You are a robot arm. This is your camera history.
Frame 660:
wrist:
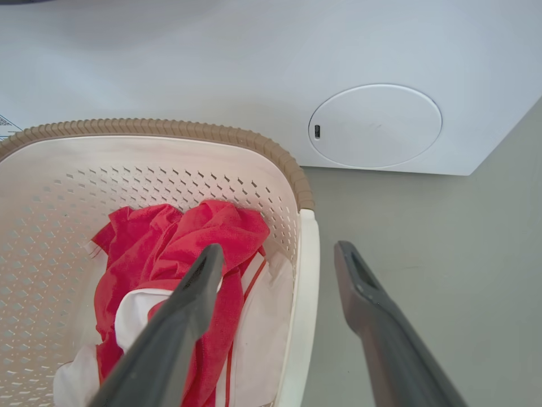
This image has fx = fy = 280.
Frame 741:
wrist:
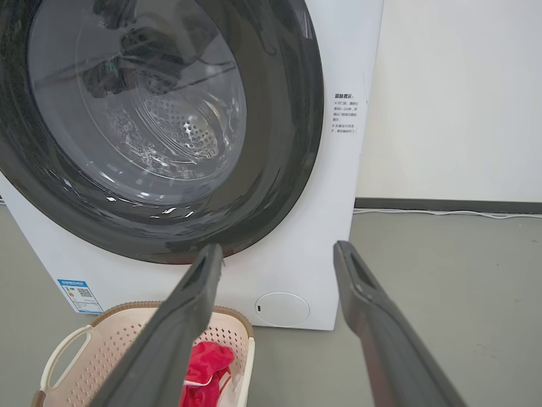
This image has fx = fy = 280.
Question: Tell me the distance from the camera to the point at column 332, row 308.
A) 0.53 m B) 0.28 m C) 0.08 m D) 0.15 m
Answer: A

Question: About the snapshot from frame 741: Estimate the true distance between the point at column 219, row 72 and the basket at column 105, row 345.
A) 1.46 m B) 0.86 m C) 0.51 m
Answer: C

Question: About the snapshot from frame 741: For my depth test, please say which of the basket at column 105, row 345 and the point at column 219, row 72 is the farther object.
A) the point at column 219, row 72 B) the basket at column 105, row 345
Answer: B

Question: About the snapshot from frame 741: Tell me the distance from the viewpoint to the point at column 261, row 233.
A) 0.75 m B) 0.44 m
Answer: B

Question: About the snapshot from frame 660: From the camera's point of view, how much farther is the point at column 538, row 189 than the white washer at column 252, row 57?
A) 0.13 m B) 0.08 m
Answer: B

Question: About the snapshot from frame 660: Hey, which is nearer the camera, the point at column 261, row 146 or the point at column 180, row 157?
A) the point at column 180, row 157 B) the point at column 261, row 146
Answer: B

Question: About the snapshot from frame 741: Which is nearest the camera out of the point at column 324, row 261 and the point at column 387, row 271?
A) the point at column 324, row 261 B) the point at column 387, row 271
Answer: A

